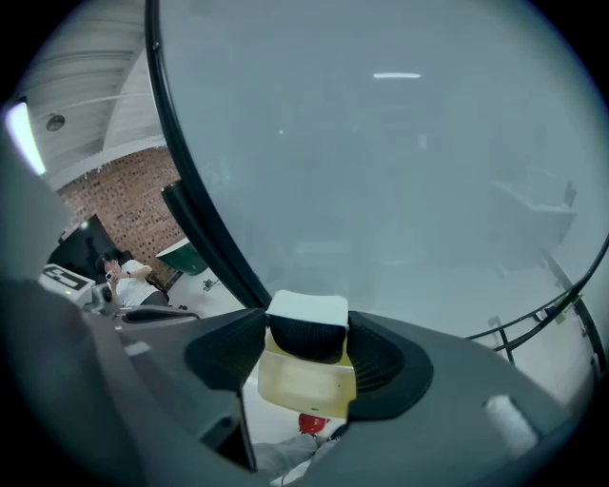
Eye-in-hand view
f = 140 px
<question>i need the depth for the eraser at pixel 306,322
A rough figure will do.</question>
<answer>I'd estimate 9 cm.</answer>
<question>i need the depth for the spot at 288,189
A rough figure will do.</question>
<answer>I'd estimate 8 cm.</answer>
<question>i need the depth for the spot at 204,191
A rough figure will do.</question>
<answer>I'd estimate 8 cm.</answer>
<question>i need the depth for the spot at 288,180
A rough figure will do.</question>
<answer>I'd estimate 7 cm.</answer>
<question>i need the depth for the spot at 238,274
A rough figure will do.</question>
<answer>I'd estimate 13 cm.</answer>
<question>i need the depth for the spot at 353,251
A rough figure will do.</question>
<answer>I'd estimate 9 cm.</answer>
